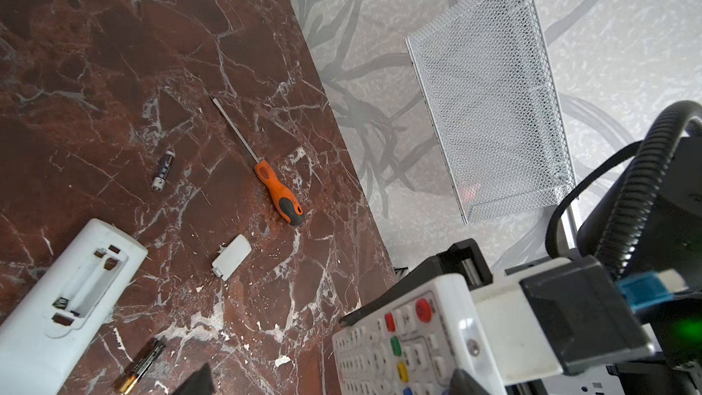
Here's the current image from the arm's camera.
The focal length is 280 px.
After exchanging the positions of the flat remote @ (x=27, y=322) and the held remote @ (x=400, y=348), would the camera see the held remote @ (x=400, y=348) as the nearer of the two?
Options: no | yes
no
Shove the flat remote @ (x=27, y=322) toward the held remote @ (x=400, y=348): does it go right or left in this picture?
Options: left | right
right
If the gripper and the flat remote @ (x=27, y=322) were listed in the camera's left-to-right order, would the flat remote @ (x=27, y=322) come first?
Options: yes | no
yes
Is it false that the held remote @ (x=400, y=348) is closer to the camera than the flat remote @ (x=27, y=322)?
Options: yes | no
no
